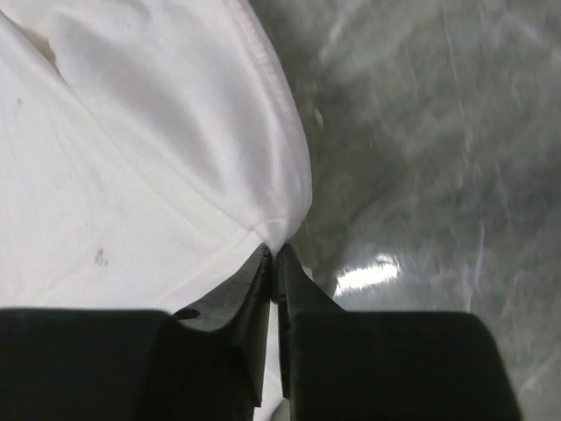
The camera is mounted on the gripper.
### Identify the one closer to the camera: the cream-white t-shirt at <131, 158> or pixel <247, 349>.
Pixel <247, 349>.

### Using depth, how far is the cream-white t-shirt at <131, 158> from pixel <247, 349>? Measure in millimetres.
219 millimetres.

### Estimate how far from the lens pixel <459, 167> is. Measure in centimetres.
16.6 centimetres.

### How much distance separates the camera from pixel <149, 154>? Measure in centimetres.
23.9 centimetres.

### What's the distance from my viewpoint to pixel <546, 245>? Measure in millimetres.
157 millimetres.

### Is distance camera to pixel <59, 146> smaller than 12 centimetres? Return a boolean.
False

